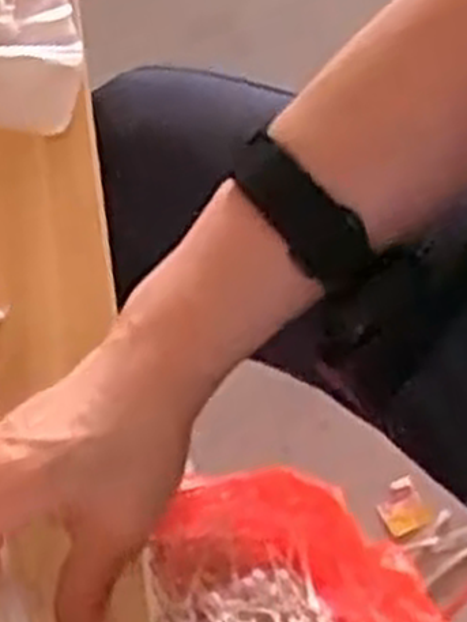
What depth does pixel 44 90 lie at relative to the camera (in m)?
0.60

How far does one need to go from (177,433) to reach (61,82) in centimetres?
26.2

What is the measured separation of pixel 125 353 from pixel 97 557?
0.249 feet

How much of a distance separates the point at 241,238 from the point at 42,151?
0.21 meters

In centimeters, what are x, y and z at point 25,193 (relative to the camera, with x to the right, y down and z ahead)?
(-11.5, -6.4, 58.9)

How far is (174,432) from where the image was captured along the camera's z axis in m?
0.42

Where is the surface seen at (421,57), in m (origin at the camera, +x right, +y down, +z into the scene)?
(0.070, -0.095, 0.403)

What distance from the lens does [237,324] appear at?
0.42m

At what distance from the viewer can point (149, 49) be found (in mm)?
1297

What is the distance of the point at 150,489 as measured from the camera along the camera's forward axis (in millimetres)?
414

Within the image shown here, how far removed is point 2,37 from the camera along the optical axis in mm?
610

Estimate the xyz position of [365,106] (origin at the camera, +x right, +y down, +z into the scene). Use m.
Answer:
(0.050, -0.077, 0.410)

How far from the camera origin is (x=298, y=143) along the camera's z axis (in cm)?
41.9

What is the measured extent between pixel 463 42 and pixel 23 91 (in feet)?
0.94

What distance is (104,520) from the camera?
16.15 inches

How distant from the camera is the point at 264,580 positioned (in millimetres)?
899
